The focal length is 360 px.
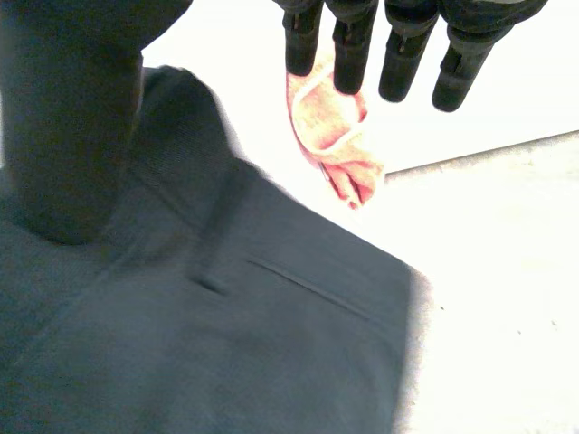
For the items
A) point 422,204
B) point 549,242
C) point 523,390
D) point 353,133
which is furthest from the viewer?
point 422,204

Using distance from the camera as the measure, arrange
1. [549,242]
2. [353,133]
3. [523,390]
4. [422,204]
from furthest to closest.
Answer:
[422,204] → [549,242] → [523,390] → [353,133]

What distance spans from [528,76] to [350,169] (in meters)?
0.443

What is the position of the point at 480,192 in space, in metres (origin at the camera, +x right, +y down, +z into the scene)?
(0.410, -0.046, 0.747)

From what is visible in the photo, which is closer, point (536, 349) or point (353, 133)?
point (353, 133)

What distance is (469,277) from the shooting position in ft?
2.148

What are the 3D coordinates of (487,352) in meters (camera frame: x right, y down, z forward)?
(0.326, 0.224, 0.572)

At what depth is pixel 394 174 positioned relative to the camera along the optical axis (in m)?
0.886

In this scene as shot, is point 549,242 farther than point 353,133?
Yes

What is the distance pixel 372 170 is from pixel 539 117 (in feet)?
1.531

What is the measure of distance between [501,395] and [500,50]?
1.856 ft

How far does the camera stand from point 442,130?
0.763 metres

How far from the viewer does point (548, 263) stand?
23.86 inches

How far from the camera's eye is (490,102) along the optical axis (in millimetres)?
696

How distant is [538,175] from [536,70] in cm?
20.3

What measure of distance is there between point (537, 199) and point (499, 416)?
0.403 meters

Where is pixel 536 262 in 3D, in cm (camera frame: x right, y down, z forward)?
(43.6, 8.5, 61.6)

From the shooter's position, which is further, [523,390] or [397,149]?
[397,149]

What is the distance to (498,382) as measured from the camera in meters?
0.542

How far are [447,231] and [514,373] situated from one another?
28.2 cm

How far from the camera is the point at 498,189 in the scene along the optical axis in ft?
2.403

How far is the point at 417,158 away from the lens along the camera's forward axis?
837 millimetres

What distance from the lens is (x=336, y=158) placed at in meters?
0.439
